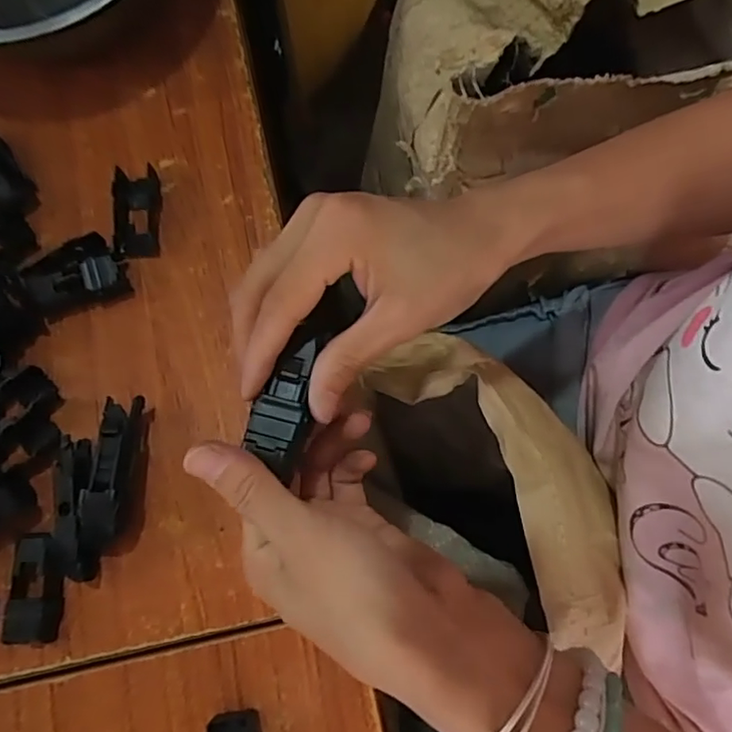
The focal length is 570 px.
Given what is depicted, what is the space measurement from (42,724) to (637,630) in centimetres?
31.2

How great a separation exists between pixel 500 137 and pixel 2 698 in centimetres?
38.3

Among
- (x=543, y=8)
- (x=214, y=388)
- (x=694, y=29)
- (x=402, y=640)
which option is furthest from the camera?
(x=694, y=29)

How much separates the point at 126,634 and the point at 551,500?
0.731 feet

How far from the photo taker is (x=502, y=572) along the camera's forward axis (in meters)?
0.368

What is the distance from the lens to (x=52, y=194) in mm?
358

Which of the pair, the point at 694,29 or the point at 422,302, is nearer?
the point at 422,302

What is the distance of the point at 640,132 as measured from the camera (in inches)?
10.85

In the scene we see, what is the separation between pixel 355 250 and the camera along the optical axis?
206 millimetres

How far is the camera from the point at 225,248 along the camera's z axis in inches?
13.40

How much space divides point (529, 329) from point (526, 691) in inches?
11.77

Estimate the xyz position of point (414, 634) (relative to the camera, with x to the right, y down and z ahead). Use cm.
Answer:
(1.5, 8.6, 18.4)

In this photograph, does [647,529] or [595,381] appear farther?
[595,381]

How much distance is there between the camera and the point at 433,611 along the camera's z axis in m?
0.195

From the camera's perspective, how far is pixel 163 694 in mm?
281

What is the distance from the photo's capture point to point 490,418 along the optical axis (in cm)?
30.6

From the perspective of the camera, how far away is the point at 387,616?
0.184 m

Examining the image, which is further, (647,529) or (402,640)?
(647,529)

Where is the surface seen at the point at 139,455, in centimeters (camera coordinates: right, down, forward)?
(-12.3, 4.9, 31.1)

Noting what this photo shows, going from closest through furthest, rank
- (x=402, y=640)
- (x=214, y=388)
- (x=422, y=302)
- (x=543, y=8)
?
(x=402, y=640) < (x=422, y=302) < (x=214, y=388) < (x=543, y=8)

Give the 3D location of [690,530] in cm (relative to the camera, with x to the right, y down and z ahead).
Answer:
(15.8, 8.0, 27.9)

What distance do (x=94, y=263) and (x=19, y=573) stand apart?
168mm

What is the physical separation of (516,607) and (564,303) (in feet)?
0.743
